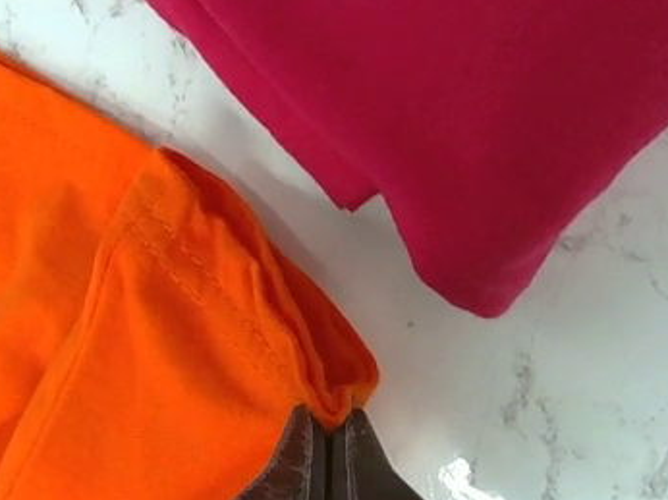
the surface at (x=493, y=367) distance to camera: 166 mm
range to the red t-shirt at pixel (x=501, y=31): 125 mm
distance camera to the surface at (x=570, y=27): 121 mm
